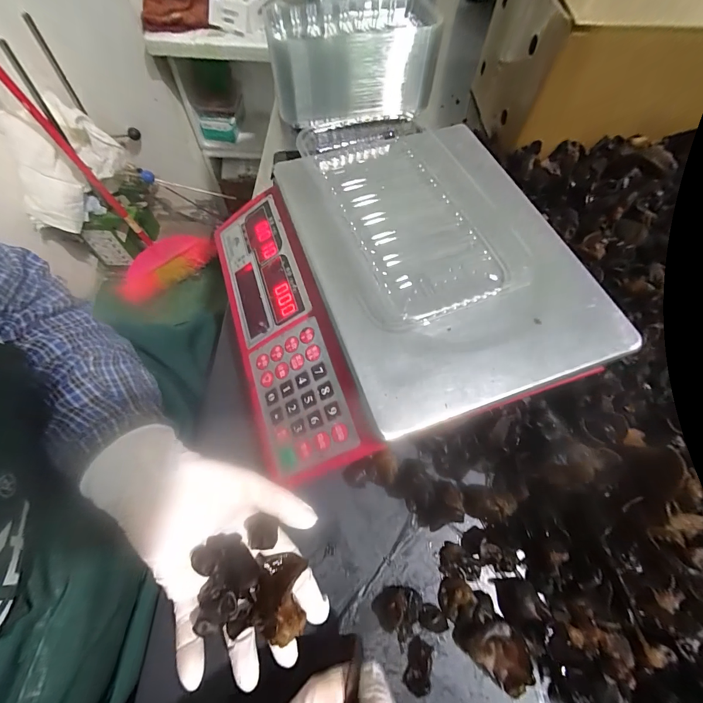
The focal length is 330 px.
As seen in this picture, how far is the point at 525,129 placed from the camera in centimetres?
43.7

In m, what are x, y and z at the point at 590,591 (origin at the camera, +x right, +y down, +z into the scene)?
(0.177, 0.178, 0.243)

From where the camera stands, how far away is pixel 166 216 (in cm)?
138.5

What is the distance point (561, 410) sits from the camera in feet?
1.02

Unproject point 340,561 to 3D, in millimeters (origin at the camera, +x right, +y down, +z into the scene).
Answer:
(-9, 177, 276)

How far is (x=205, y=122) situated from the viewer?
3.515 ft

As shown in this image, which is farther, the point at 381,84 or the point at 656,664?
the point at 381,84

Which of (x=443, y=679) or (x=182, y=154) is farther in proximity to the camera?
(x=182, y=154)

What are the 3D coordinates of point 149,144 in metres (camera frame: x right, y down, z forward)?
(-0.722, -0.737, 1.172)

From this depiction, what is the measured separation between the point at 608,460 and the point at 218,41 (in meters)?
1.11

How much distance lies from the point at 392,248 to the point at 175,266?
1217 millimetres

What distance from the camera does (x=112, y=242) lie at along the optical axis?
3.865ft

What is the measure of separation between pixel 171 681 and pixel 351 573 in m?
0.15

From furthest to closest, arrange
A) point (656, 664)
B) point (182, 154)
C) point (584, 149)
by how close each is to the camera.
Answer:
point (182, 154), point (584, 149), point (656, 664)

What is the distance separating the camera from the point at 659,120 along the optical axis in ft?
1.27

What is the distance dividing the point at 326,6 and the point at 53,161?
3.026ft

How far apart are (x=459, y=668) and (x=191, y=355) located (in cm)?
39.5

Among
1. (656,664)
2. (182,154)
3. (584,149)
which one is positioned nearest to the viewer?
(656,664)

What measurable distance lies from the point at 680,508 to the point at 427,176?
1.170 ft

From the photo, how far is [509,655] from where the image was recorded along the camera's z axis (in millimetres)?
241

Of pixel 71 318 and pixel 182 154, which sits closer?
pixel 71 318

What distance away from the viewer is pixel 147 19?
87.3 cm

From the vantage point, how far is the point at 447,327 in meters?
0.25
